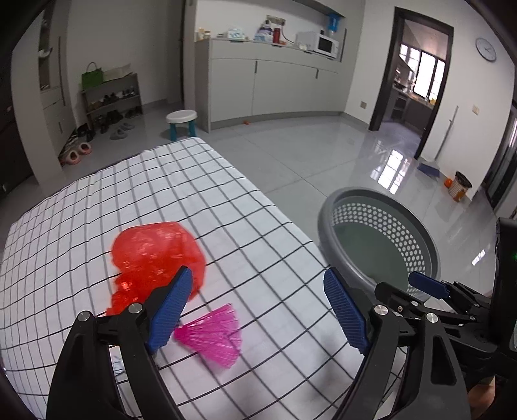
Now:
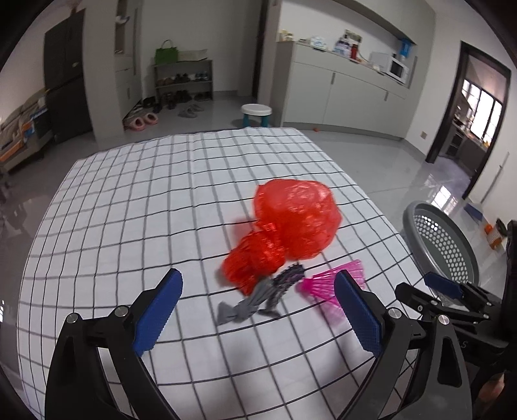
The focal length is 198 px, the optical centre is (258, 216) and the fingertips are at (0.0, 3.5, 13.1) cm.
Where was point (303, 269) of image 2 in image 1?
[175, 318]
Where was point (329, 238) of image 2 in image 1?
[198, 280]
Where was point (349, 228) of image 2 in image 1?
[237, 253]
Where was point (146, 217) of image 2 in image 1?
[57, 280]
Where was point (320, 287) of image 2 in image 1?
[196, 335]
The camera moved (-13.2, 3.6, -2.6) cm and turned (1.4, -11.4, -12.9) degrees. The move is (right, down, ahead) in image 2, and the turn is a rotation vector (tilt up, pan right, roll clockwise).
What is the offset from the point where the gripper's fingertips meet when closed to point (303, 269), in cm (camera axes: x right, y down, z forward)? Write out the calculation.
In image 1: (175, 318)
Lens distortion: too large to triangulate
Depth by eye ≈ 22.5 cm
Right of the camera ≈ 5.3 cm
Down from the camera ≈ 6.3 cm
From the fingertips = (right, down, depth) - fingertips = (5.3, 6.3, 22.5) - (0.0, 3.5, 13.1) = (5.3, 2.8, 9.4) cm
Would the fingertips close on that exact spot? no
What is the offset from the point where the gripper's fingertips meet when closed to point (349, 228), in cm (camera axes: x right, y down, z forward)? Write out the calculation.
In image 1: (237, 253)
Lens distortion: too large to triangulate
Depth by eye ≈ 29.2 cm
Right of the camera ≈ 14.5 cm
Down from the camera ≈ 1.9 cm
From the fingertips = (right, down, depth) - fingertips = (14.5, 1.9, 29.2) - (0.0, 3.5, 13.1) = (14.5, -1.6, 16.1) cm
Would the fingertips close on that exact spot? no
